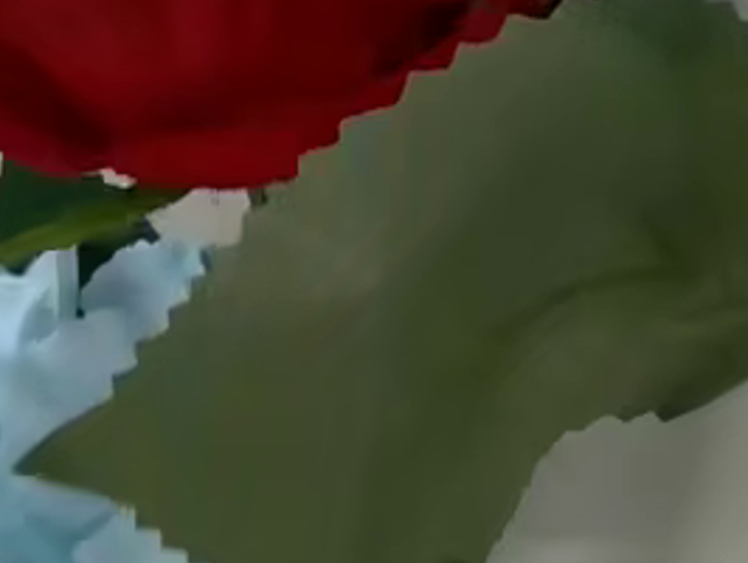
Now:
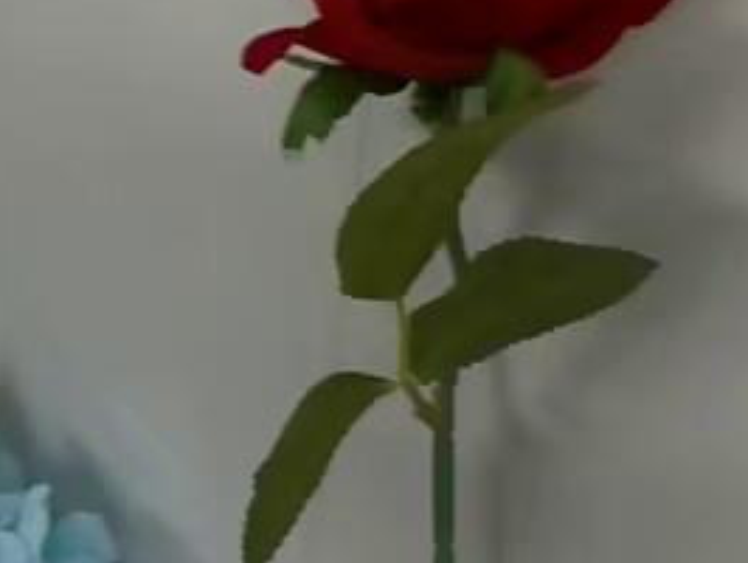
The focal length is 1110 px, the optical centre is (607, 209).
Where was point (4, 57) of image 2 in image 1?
out of view
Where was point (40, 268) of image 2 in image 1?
out of view
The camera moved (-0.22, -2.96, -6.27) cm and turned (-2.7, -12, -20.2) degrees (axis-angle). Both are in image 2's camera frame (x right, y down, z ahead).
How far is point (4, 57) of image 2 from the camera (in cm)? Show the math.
Match in image 1: out of view, so can't triangulate
Depth by eye ≈ 38.3 cm
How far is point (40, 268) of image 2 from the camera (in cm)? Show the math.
Match in image 1: out of view, so can't triangulate
Depth by eye ≈ 38.8 cm
